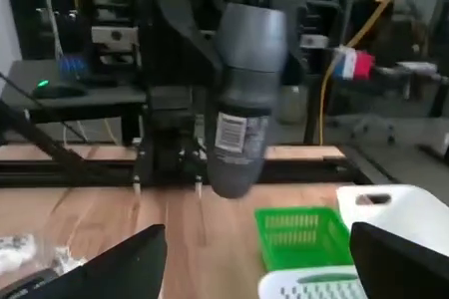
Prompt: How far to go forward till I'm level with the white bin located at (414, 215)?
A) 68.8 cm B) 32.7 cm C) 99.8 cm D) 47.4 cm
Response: B

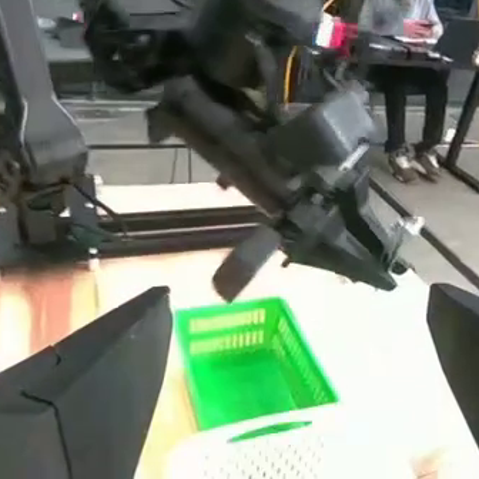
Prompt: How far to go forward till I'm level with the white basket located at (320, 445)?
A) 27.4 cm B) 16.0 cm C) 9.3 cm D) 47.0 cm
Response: B

